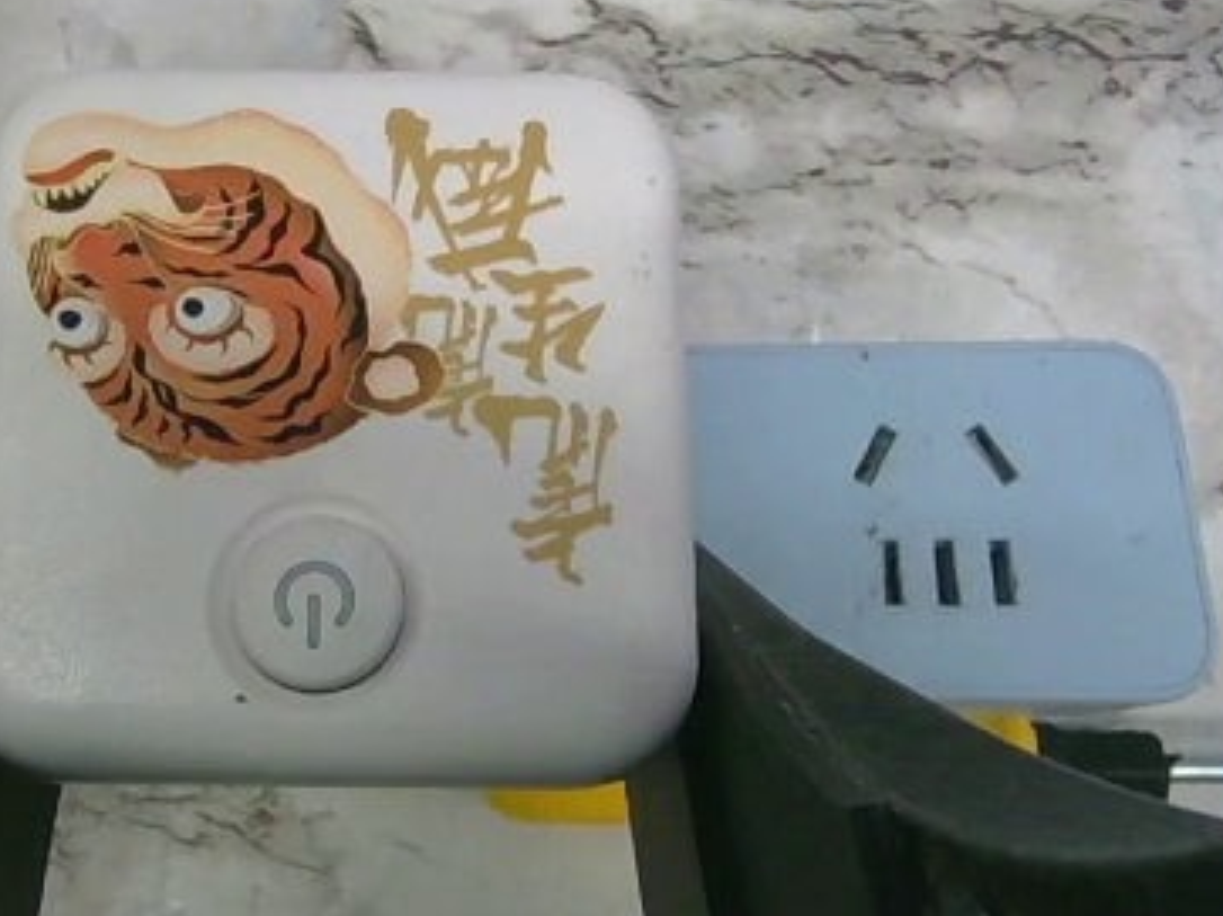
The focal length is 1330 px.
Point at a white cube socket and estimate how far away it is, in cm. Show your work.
Location: (322, 444)
Edges: (319, 76), (319, 779)
Size in pixels = 779 - 76 = 703 px
True size ≈ 5.4 cm
Distance = focal length * true size / size in pixels = 1330 * 5.4 / 703 = 10.2 cm
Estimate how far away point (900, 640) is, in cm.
14.7
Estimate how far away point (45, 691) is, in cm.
9.4
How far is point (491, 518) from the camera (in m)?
0.10
